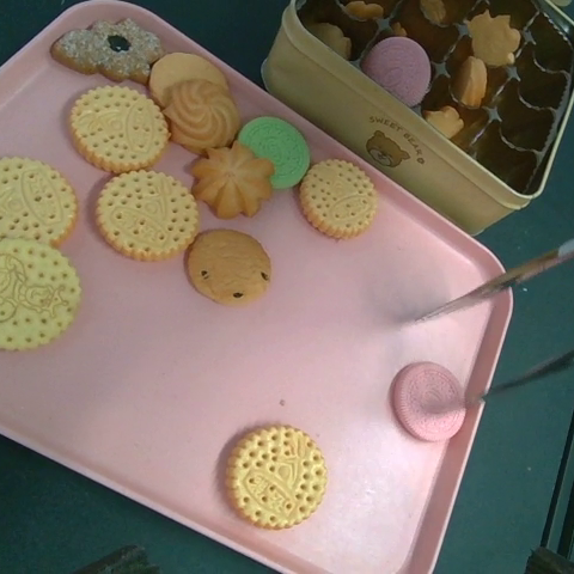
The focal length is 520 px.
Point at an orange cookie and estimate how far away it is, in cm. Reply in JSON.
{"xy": [201, 113], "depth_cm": 27.5}
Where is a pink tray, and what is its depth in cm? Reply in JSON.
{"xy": [173, 370], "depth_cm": 24.9}
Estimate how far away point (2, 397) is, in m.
0.216
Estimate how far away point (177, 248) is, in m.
0.257
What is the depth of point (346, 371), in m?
0.286
